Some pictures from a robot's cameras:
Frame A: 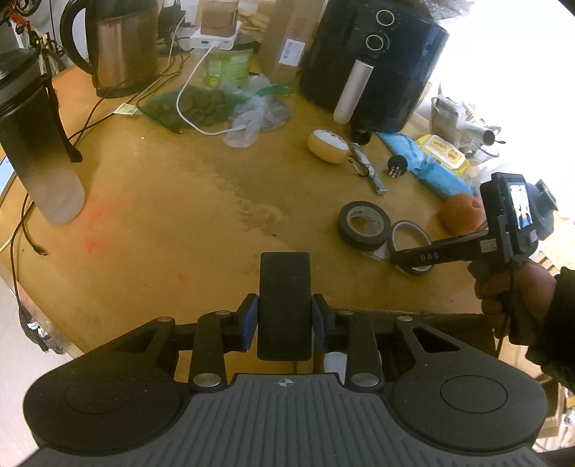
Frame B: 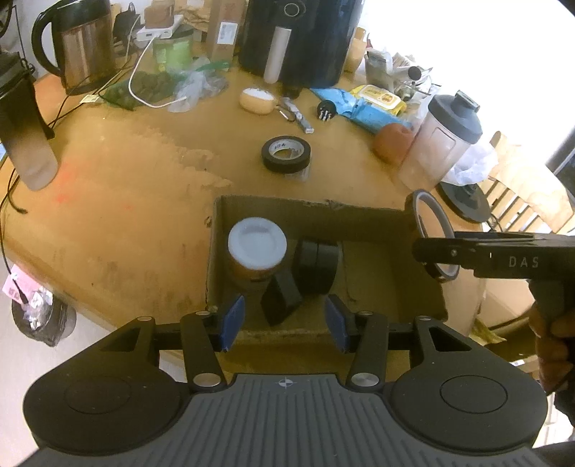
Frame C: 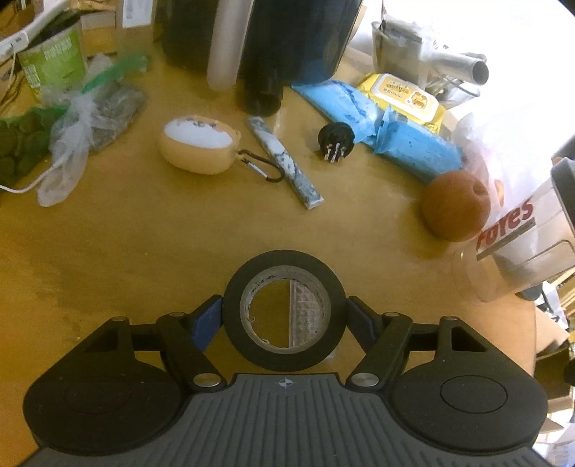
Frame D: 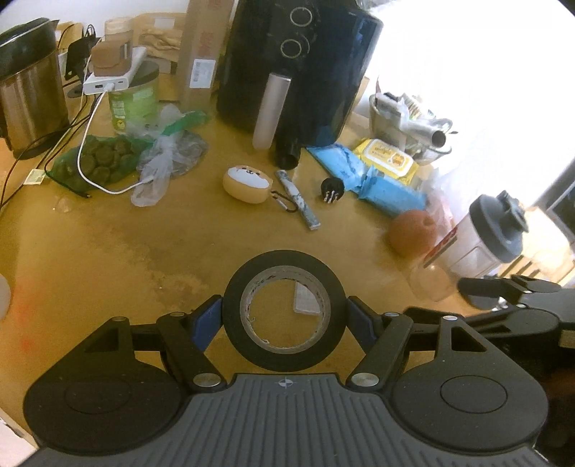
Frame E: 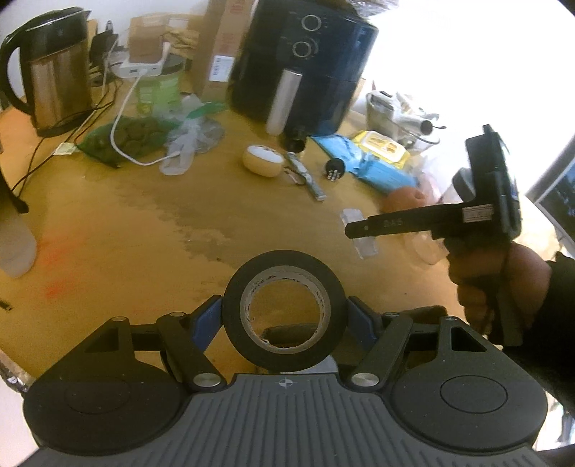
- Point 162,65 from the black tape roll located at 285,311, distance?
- 44.7 centimeters
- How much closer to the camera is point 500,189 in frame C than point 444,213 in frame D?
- 15.5 centimeters
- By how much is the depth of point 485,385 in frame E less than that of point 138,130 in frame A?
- 32.8 centimeters
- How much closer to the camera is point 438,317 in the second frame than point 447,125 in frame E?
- 39.3 centimeters
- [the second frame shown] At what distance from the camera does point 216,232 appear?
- 23.1 centimeters
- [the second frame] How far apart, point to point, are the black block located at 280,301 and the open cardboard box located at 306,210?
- 10.0 centimeters
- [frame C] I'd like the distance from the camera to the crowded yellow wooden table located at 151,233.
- 19.1 centimeters
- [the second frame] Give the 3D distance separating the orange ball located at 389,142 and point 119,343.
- 47.4 centimeters
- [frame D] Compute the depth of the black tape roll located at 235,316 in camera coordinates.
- 13.4 centimeters
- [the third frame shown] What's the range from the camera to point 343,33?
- 26.1 centimeters
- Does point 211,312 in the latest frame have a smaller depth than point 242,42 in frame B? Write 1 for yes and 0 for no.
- 1
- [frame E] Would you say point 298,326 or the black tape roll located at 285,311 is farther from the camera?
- The black tape roll located at 285,311
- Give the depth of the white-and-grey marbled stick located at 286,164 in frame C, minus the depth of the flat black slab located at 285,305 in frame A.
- 9.7 centimeters
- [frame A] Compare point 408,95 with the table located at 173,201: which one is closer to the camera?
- The table located at 173,201
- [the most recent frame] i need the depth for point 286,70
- 38.4 centimeters
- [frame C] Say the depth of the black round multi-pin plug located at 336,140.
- 25.3 centimeters
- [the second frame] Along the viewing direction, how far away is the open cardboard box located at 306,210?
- 27.7 centimeters
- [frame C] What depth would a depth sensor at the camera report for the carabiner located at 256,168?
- 22.7 centimeters
